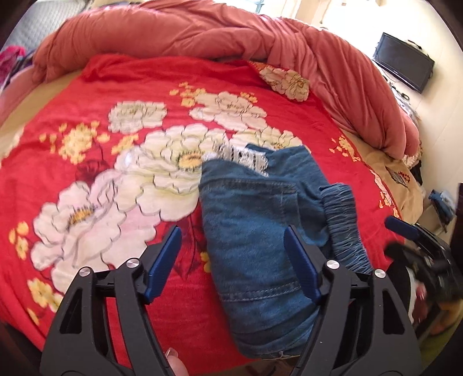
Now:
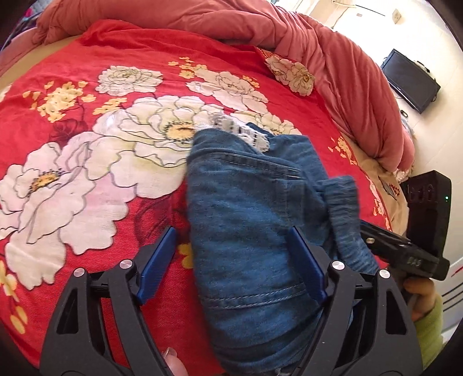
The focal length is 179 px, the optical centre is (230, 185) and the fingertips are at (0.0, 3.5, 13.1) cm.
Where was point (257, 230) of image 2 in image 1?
[258, 239]
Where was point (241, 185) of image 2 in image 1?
[243, 205]
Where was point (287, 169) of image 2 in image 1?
[283, 186]
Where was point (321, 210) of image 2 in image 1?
[319, 217]
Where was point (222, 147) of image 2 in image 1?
[225, 174]
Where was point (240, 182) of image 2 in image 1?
[242, 202]
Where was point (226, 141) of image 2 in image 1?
[228, 169]
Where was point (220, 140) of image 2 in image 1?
[223, 168]
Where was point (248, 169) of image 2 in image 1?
[248, 191]
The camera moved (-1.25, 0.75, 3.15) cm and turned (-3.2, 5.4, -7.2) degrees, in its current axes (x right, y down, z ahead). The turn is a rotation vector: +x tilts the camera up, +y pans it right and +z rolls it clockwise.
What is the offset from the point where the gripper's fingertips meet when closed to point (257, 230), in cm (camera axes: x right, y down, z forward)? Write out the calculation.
Same point in image 1: (258, 239)
Lens distortion: small
Without the rotation = (258, 239) rotated by (3.2, -5.4, 7.2) degrees = (234, 230)
Shift in x = 234 - 257 = -23 px
Pixels from centre = 234 - 230 = 4 px
Depth = (focal length * move right - pixels from centre * move ahead) / shift = (179 * (-1.25) - 4 * 3.15) / (-23) = (-223.75 - 12.6) / (-23) = -236.35 / (-23) = 10.3 cm
Right of the camera = (x - centre x) * depth / focal length = (257 - 230) * 10.3 / 179 = 1.6 cm
Down from the camera = (y - centre y) * depth / focal length = (230 - 185) * 10.3 / 179 = 2.6 cm
Offset = (right, down, depth) - fingertips = (1.6, 2.6, 10.3) - (0.0, 3.5, 13.1) = (1.6, -0.9, -2.8) cm
Between the fingers? maybe
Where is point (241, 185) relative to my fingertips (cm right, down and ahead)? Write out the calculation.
Same point in image 1: (243, 205)
Lens distortion: small
Without the rotation = (243, 205) rotated by (3.2, -5.4, 7.2) degrees = (224, 195)
Shift in x = 224 - 241 = -17 px
Pixels from centre = 224 - 230 = -6 px
Depth = (focal length * move right - pixels from centre * move ahead) / shift = (179 * (-1.25) - (-6) * 3.15) / (-17) = (-223.75 - (-18.9)) / (-17) = -204.85 / (-17) = 12.0 cm
Right of the camera = (x - centre x) * depth / focal length = (241 - 230) * 12.0 / 179 = 0.7 cm
Down from the camera = (y - centre y) * depth / focal length = (185 - 185) * 12.0 / 179 = 0.0 cm
Offset = (right, down, depth) - fingertips = (0.7, 0.0, 12.0) - (0.0, 3.5, 13.1) = (0.7, -3.5, -1.1) cm
Between the fingers? no
